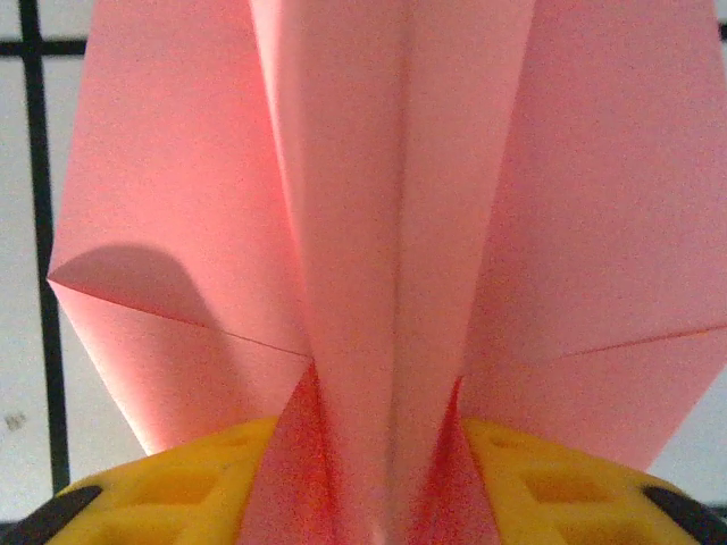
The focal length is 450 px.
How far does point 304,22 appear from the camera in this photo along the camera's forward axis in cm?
7.8

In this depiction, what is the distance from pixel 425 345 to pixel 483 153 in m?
0.038

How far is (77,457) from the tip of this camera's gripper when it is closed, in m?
0.062

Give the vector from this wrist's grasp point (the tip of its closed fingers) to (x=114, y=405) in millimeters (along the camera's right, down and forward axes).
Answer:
(-54, -6, 1)

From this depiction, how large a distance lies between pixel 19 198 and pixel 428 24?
8.8 cm

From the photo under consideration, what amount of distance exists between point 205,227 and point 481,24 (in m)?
0.064

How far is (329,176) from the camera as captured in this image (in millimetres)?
81

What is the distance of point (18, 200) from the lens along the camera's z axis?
91 mm

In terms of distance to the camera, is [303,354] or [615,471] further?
[303,354]

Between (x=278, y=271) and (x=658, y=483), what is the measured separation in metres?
0.071

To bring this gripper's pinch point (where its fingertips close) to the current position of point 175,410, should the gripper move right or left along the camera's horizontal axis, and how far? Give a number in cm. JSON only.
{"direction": "left", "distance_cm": 3.9}

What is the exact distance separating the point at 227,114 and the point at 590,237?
75 millimetres

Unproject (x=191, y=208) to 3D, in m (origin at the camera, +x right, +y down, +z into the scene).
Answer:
(-0.033, -0.013, 0.088)

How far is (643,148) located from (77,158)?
0.113 metres

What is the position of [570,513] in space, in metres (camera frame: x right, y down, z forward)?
(0.027, 0.031, 0.058)

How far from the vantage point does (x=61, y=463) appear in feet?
0.312

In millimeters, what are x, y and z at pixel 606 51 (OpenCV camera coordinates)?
(48, -44, 87)

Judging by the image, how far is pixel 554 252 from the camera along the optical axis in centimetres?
8.9

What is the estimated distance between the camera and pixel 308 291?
86mm

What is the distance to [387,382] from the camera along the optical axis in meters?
0.081

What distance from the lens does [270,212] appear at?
8.7 cm

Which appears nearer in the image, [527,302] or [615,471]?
[615,471]

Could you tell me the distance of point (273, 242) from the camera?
0.088m
